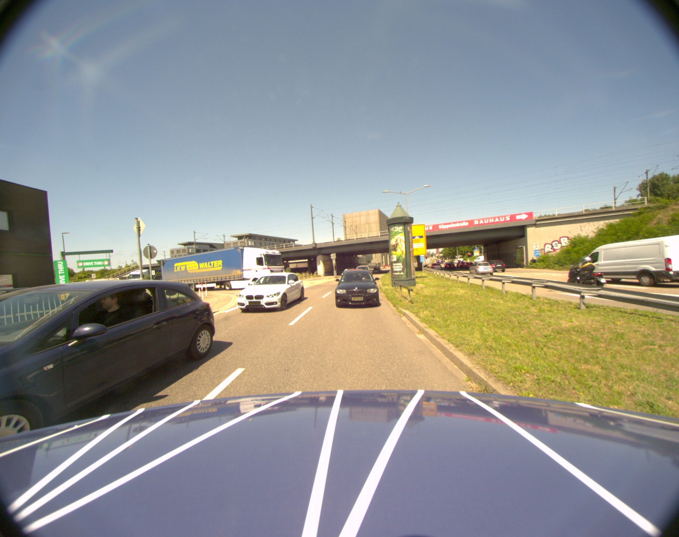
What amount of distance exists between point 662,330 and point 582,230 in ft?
117

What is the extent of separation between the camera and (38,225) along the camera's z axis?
46.5 ft

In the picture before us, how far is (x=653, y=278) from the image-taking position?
471 inches

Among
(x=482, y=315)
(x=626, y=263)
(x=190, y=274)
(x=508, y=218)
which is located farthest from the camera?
(x=508, y=218)

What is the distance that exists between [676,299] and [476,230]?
28454 mm

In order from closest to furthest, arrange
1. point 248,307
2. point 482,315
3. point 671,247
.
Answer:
point 482,315
point 248,307
point 671,247

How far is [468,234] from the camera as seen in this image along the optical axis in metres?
38.3

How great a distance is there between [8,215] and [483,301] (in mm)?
24394

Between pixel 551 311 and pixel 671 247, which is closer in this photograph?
pixel 551 311

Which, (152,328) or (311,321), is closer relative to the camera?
(152,328)

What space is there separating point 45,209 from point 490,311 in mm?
24499

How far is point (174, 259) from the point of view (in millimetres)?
27134

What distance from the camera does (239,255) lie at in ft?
73.8

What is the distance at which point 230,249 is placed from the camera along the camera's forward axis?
23.0 metres

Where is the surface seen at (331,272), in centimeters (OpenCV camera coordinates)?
(-218, 38, 5537)

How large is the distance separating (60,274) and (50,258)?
13.9 feet

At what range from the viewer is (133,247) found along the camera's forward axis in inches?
259

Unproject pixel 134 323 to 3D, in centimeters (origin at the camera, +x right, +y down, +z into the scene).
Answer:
(-288, 73, 332)

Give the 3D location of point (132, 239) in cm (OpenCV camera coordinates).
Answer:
(-577, -88, 662)

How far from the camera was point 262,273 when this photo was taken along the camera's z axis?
836 inches

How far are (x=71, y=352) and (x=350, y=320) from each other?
239 inches

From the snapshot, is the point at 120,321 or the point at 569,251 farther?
the point at 569,251

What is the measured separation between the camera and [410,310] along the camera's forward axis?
26.7 ft
